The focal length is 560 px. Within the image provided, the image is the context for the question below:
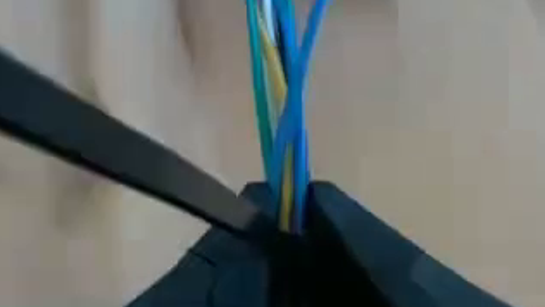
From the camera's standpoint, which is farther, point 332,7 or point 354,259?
point 332,7

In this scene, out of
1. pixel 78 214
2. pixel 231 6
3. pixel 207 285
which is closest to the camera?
pixel 207 285

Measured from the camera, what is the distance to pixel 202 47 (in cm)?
17.8

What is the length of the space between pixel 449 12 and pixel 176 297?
150 millimetres

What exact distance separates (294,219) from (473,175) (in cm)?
8.7

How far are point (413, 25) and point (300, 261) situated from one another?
0.369 feet

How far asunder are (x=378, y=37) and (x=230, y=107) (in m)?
0.053

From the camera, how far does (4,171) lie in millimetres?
159

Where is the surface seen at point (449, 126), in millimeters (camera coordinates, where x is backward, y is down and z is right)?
(-165, -8, 51)

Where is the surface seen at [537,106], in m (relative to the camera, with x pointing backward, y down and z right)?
(-0.168, -0.014, 0.077)

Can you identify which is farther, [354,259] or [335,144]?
[335,144]

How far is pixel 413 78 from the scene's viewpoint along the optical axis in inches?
6.76

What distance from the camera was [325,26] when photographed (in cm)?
17.9

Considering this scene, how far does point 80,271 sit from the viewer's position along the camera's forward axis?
15.0cm

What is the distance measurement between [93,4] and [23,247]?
8.4 centimetres

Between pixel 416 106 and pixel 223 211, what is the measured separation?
0.109m

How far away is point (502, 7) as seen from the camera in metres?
0.182

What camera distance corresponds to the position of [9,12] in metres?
0.182

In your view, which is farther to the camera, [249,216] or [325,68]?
[325,68]

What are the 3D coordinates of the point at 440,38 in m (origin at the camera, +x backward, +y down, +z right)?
(-0.177, -0.036, 0.053)

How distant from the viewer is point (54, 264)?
150 millimetres

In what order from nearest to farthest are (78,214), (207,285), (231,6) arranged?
(207,285) < (78,214) < (231,6)

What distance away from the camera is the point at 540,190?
16.0cm
